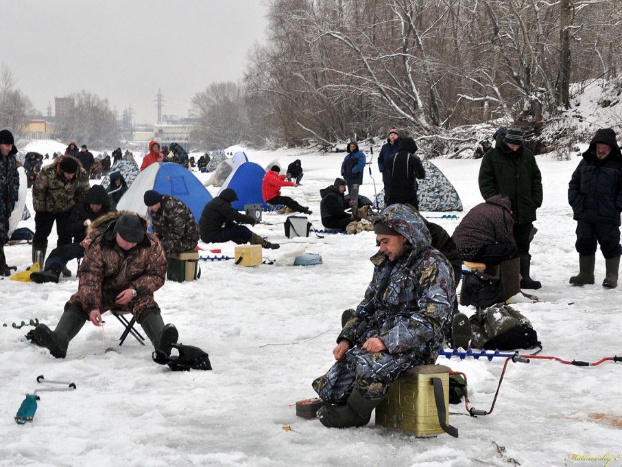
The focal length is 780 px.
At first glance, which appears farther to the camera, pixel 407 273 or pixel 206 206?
pixel 206 206

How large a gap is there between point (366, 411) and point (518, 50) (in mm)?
23133

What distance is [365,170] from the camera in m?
26.8

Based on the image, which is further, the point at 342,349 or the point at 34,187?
the point at 34,187

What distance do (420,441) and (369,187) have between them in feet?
61.9

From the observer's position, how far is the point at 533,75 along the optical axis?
26.1m

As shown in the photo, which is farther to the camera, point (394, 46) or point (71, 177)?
point (394, 46)

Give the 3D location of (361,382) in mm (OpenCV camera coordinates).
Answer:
(263, 780, 4105)

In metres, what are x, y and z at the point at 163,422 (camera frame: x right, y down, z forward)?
(-0.82, 1.05, 4.36)

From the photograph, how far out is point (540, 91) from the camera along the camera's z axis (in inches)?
1009

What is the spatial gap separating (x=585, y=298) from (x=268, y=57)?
4037 cm

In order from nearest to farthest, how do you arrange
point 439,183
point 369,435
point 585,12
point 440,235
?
point 369,435 → point 440,235 → point 439,183 → point 585,12

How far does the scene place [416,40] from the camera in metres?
31.0

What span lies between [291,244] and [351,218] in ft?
7.15

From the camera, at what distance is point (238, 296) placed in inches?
331

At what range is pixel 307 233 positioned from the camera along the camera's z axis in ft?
44.3

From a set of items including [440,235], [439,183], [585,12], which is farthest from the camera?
[585,12]

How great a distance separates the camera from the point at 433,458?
3.74 metres

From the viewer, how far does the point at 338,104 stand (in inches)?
1652

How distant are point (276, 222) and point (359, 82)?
1949 cm

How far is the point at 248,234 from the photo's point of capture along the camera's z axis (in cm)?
1183

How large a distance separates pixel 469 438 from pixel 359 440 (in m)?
0.57

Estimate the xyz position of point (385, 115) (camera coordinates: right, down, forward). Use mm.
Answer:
(3363, -5321, 35133)
